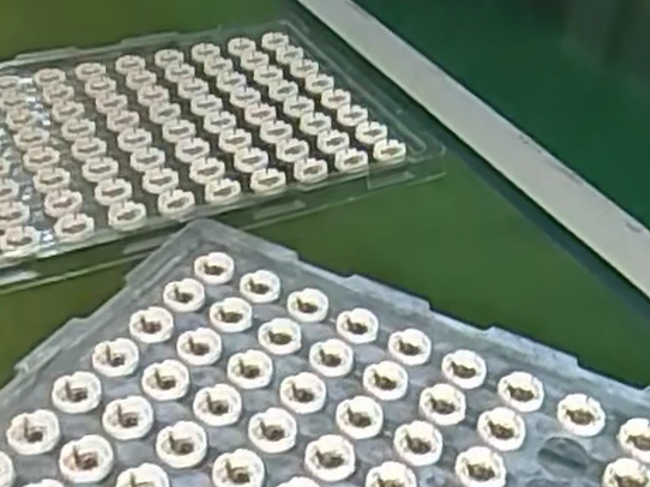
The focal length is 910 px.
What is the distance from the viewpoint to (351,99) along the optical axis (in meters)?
0.695

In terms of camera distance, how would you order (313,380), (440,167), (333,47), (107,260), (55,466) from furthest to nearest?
(333,47) > (440,167) > (107,260) > (313,380) > (55,466)

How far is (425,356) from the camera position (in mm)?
476

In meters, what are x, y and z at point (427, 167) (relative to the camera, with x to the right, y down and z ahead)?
(0.071, -0.053, 0.623)

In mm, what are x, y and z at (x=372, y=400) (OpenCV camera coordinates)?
(24, 77, 451)

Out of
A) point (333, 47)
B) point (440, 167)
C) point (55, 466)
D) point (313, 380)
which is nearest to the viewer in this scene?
point (55, 466)

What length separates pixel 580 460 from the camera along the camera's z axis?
1.397ft

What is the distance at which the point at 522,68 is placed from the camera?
3.620 ft

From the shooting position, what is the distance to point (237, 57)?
29.32 inches

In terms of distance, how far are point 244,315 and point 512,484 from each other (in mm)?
168

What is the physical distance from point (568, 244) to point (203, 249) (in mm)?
232

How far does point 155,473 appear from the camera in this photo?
1.358 feet

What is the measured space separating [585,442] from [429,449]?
0.251 feet

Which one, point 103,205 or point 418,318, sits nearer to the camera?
point 418,318

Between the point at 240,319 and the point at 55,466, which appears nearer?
the point at 55,466

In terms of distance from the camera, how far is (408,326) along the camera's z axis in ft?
1.606

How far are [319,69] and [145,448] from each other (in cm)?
39.0

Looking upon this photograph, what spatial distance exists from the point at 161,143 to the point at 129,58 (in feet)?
0.417

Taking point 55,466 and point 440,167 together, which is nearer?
point 55,466

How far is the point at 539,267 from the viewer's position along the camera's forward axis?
1.846ft

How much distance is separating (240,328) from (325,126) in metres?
0.222

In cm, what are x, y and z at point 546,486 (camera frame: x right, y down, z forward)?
(10.1, 11.0, 41.5)

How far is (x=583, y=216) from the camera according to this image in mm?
597
